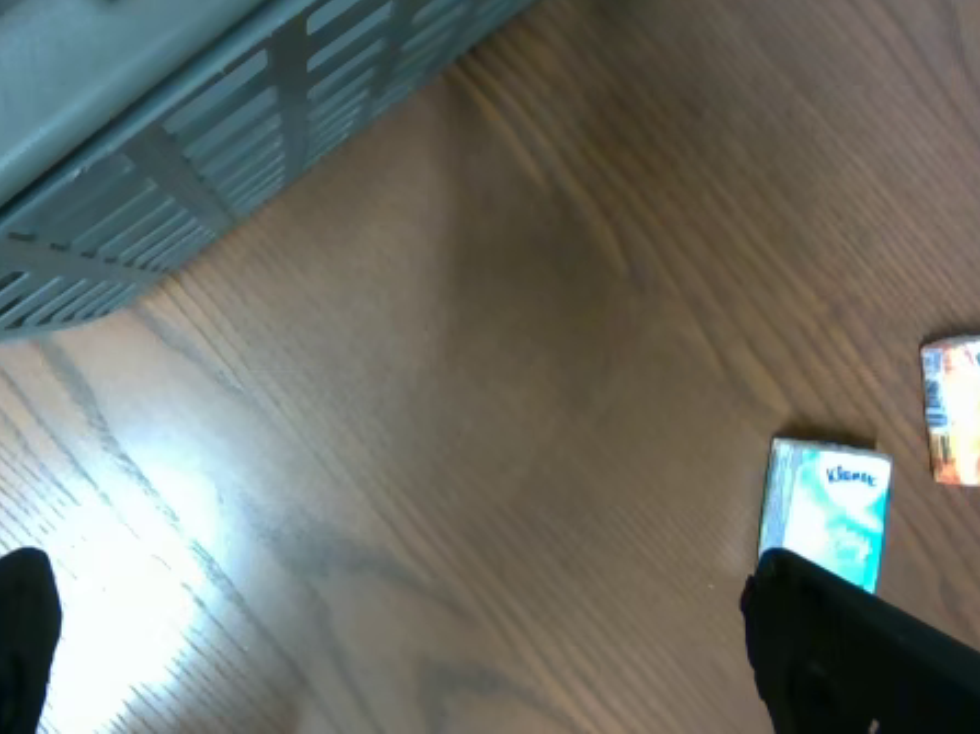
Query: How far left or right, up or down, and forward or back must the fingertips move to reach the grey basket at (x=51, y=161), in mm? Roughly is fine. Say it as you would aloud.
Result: Fifty-six millimetres to the left, forty-eight millimetres up and forty-seven millimetres forward.
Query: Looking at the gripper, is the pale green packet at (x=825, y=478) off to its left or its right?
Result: Right.
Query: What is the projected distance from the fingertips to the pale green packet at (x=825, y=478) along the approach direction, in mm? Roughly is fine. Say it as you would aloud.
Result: Two hundred ten millimetres.
